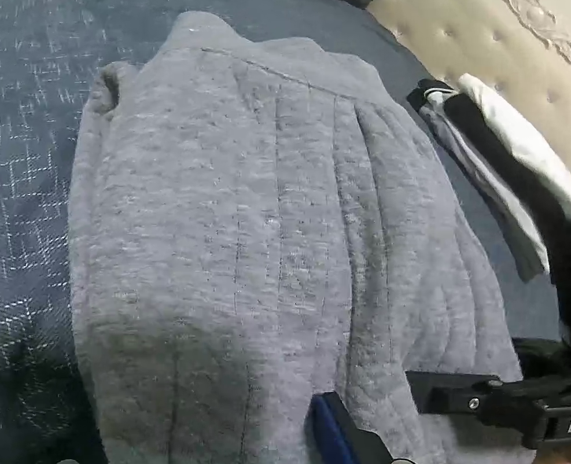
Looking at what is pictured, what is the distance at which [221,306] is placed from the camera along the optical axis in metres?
0.089

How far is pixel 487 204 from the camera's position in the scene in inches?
20.25

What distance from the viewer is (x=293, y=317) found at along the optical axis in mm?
102

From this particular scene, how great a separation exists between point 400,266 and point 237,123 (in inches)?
3.03

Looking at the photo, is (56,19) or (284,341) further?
(56,19)

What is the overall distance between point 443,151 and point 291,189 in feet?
1.676

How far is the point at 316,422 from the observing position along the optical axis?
0.094 m

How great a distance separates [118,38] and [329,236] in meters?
0.220

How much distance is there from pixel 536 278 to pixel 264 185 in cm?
62.1

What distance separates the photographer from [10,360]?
0.083m

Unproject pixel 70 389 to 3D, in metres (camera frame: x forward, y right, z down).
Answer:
(0.092, -0.070, 0.049)

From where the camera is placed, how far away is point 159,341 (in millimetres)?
78

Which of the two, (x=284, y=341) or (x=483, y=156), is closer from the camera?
(x=284, y=341)

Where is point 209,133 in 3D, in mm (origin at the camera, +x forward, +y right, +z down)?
(113, -24, -33)

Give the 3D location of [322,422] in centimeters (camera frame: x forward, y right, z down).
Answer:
(9.1, 1.2, 5.3)

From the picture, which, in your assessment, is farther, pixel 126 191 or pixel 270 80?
pixel 270 80

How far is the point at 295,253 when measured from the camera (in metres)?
0.111

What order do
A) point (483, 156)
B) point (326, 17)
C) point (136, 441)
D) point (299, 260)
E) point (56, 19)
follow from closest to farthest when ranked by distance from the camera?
point (136, 441) → point (299, 260) → point (56, 19) → point (483, 156) → point (326, 17)

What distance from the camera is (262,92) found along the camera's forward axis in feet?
0.443

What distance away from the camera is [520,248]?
46.8 centimetres

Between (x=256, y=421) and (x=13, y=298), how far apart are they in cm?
9.1

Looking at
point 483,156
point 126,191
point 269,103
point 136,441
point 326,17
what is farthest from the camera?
point 326,17

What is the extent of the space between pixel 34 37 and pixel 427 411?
12.11 inches
